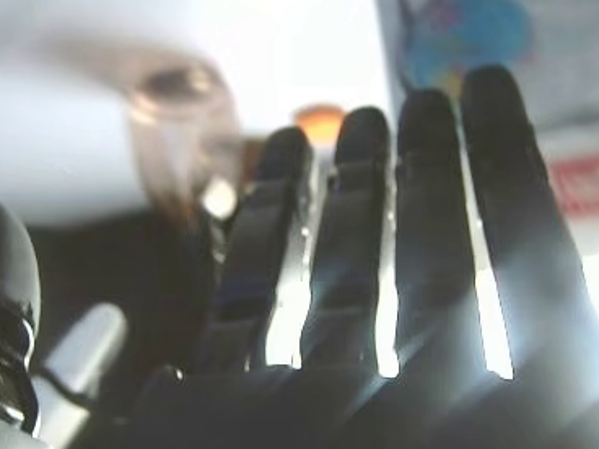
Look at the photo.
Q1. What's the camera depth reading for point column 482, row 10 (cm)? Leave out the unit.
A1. 23.8

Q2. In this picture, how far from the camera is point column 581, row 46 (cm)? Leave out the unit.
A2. 22.2

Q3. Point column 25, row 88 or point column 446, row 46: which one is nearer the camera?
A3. point column 446, row 46

